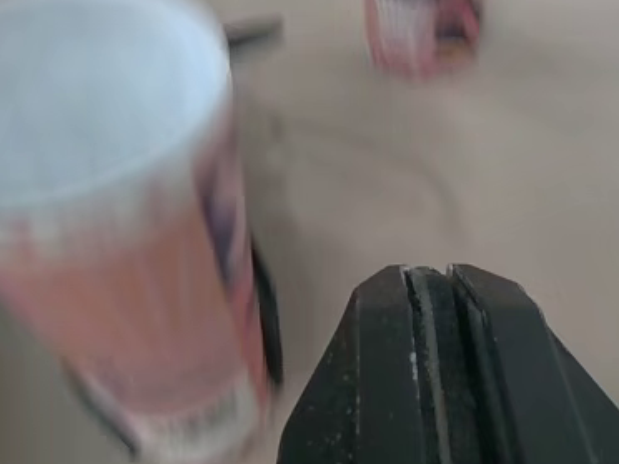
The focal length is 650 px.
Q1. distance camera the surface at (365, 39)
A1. 373 mm.

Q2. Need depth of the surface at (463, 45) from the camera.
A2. 334 mm.

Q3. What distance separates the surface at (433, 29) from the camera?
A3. 325 mm.

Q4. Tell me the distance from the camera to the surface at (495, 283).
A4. 79 mm.

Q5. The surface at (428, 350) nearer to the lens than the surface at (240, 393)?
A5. Yep.

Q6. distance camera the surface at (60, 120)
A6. 144 mm.

